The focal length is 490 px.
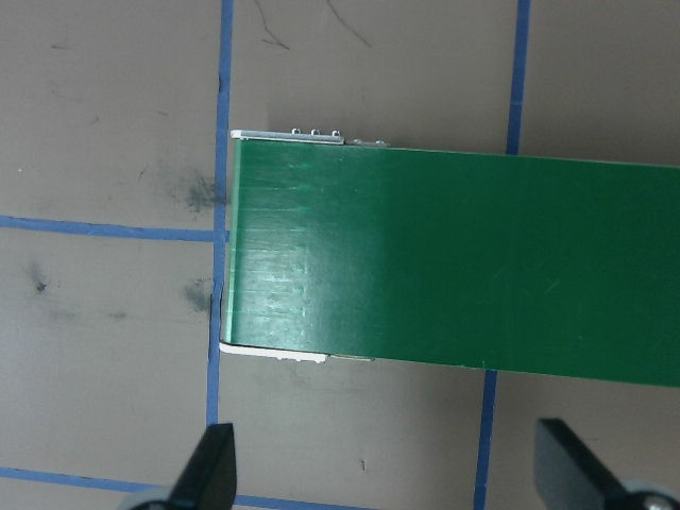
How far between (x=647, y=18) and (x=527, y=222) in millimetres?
204

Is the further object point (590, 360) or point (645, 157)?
point (645, 157)

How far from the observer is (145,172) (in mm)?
429

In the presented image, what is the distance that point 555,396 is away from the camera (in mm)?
415

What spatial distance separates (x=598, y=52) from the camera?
390mm

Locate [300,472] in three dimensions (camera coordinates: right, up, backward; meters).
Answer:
(-0.041, -0.197, -0.439)

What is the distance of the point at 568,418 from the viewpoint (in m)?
0.415

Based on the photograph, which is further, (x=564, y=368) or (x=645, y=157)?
(x=645, y=157)

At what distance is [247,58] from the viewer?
41.3cm

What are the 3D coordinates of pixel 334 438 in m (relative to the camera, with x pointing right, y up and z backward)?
(-0.010, -0.165, -0.434)

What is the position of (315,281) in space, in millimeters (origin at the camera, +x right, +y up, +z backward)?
(-22, -21, -353)

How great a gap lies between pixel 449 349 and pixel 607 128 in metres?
0.222

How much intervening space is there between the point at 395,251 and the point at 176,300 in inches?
8.24

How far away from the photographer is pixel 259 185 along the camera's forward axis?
35.2 cm

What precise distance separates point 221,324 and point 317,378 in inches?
3.82

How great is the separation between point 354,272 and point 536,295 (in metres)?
0.127

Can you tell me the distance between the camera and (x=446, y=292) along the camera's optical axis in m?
0.346

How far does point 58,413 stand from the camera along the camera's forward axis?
0.454m

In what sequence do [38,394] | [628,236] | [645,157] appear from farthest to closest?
[38,394] > [645,157] > [628,236]

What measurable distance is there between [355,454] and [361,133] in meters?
0.279

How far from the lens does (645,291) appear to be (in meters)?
0.336

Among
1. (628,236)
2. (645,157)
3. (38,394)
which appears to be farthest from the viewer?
(38,394)

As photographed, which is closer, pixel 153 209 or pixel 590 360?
pixel 590 360
